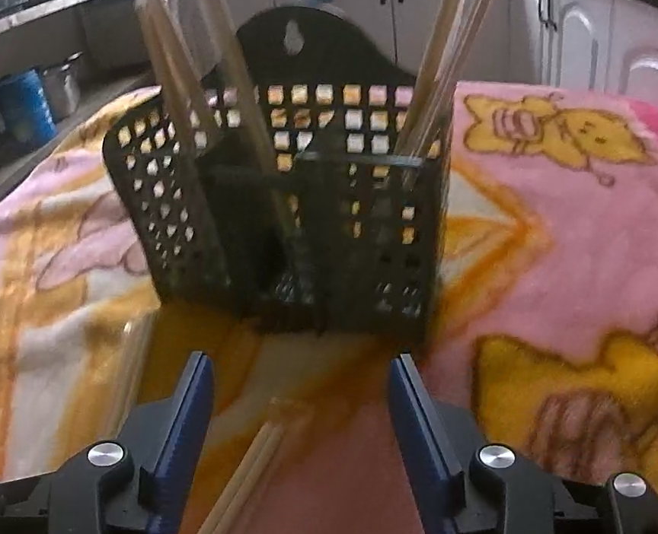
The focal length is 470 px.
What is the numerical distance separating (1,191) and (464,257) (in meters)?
1.016

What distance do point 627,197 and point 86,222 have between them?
1.543 feet

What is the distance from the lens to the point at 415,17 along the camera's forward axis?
4.665 feet

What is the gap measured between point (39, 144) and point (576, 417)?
122.4cm

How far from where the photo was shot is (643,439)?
17.6 centimetres

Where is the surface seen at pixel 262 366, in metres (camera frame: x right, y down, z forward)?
(-0.035, 0.053, 0.243)

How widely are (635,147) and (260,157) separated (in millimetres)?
388

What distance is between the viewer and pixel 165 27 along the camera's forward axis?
9.69 inches

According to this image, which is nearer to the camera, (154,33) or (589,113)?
(154,33)

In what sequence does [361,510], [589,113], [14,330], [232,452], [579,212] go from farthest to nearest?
[589,113]
[579,212]
[14,330]
[232,452]
[361,510]

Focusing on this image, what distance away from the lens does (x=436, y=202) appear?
18.7cm

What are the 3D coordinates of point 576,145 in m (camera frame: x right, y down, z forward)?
(0.245, -0.117, 0.404)

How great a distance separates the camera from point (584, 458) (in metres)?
0.178

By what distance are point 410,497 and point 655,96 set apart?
697 mm

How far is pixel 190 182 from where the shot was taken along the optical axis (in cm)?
22.2

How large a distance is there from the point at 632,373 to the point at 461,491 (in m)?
0.190

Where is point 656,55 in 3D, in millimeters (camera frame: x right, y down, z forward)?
(503, -311, 526)

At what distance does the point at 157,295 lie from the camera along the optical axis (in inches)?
11.63

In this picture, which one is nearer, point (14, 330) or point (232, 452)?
point (232, 452)

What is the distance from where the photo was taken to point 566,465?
0.178 metres

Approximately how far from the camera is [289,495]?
7.27 inches

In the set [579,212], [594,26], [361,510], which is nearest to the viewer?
[361,510]

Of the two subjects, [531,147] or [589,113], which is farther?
[589,113]
